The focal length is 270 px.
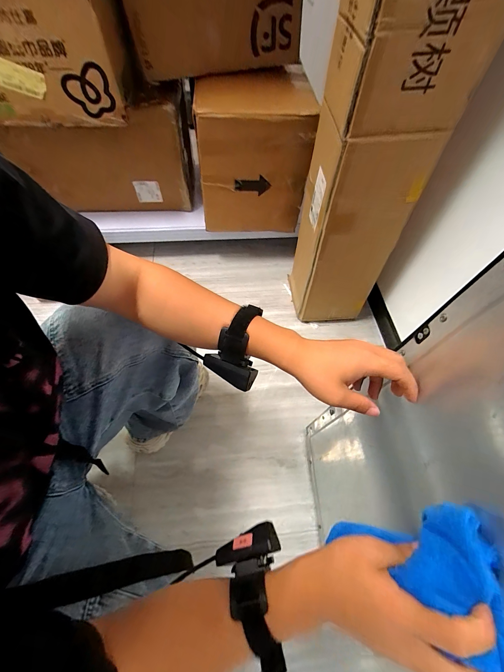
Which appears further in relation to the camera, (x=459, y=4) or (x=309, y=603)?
(x=459, y=4)

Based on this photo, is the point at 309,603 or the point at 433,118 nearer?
the point at 309,603

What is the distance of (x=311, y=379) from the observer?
0.978 feet

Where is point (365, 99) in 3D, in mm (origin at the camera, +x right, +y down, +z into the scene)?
(172, -361, 426)

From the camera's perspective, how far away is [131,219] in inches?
38.38

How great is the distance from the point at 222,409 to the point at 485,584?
64.0 cm

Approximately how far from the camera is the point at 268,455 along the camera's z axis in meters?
0.73

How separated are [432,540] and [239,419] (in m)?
0.58

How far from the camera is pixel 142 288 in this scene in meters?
0.32

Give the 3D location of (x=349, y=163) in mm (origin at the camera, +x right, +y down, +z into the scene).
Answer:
(179, -319, 515)

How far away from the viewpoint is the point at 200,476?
27.78 inches

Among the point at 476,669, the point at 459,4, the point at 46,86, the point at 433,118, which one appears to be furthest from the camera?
the point at 46,86

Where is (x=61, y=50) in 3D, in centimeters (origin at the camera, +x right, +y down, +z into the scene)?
(-39.0, -58.1, 55.8)

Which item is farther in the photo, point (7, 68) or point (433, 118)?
point (7, 68)

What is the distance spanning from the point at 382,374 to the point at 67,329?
0.41 m

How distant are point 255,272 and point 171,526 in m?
0.85

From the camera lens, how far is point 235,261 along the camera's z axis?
3.573 feet

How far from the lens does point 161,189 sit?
91.0 centimetres

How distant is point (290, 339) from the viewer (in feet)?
1.03

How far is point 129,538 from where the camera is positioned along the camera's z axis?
0.43 meters

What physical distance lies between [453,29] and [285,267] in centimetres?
72.4

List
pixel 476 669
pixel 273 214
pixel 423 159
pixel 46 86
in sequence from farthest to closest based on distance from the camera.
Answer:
pixel 273 214 > pixel 46 86 > pixel 423 159 > pixel 476 669

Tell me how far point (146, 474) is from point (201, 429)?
0.17 m
